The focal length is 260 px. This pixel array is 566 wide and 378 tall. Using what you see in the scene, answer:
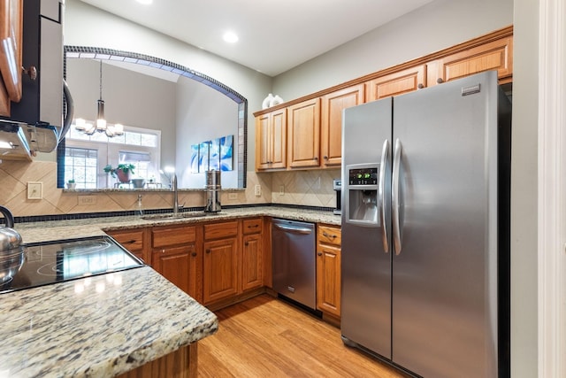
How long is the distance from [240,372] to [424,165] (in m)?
1.71

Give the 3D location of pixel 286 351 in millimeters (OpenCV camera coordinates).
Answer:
(22, 1164, 1895)

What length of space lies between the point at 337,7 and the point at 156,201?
2445 millimetres

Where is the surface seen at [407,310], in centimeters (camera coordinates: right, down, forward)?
(76, 74, 160)

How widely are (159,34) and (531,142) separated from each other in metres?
3.03

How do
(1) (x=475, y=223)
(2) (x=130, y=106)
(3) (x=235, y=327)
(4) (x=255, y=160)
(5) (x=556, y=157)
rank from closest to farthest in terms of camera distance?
(5) (x=556, y=157) → (1) (x=475, y=223) → (3) (x=235, y=327) → (4) (x=255, y=160) → (2) (x=130, y=106)

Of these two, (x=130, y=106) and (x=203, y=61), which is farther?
(x=130, y=106)

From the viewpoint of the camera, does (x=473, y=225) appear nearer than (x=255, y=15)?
Yes

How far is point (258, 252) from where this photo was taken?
277 cm

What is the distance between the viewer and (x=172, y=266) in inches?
86.1

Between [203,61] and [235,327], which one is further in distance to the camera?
[203,61]

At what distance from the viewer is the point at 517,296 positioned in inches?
41.2

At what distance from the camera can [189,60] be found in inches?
112

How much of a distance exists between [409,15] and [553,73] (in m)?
1.77

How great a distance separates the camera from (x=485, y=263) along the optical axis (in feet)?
4.29

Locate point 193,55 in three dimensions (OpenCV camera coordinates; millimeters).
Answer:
(-981, -1459, 2877)

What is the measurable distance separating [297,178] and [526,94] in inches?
93.0

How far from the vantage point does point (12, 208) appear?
76.2 inches

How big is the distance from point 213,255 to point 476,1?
295 centimetres

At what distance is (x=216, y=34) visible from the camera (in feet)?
8.62

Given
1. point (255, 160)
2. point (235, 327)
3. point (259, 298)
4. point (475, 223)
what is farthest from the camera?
point (255, 160)

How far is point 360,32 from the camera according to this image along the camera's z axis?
8.54 ft

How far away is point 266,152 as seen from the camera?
322 centimetres
